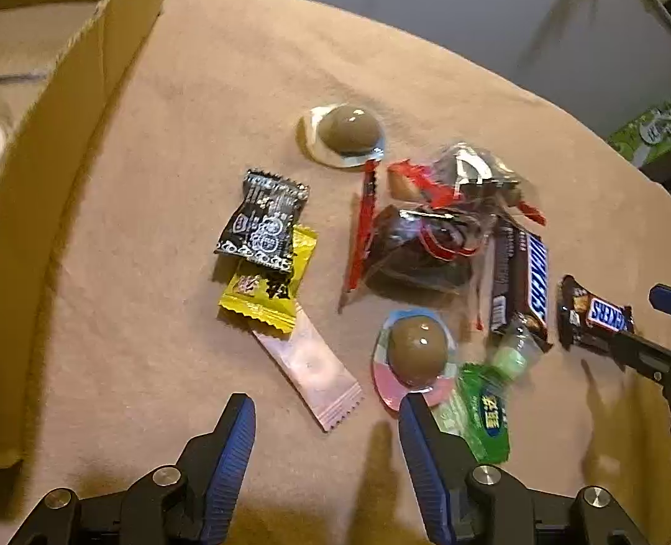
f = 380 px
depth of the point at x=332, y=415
5 in
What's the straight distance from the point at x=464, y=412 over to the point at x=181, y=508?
5 in
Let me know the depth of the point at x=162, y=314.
5 in
